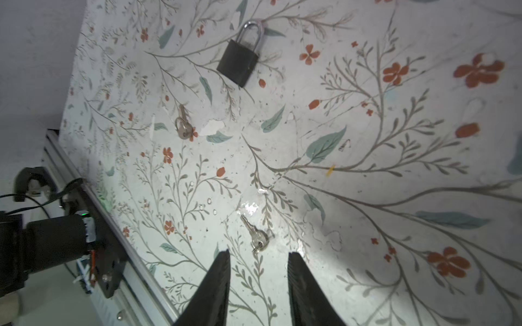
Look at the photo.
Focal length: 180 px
> How is the small key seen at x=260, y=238 positioned relative to the gripper's fingertips? Answer with x, y, z in inches, where the camera axes are x right, y down, z forward.
(0.1, 0.5, 2.3)
> Give the coordinates of the black padlock relative to where the fingertips meet when the gripper is closed, in inches, camera axes x right, y down, z forward.
(-0.6, -5.1, 2.4)
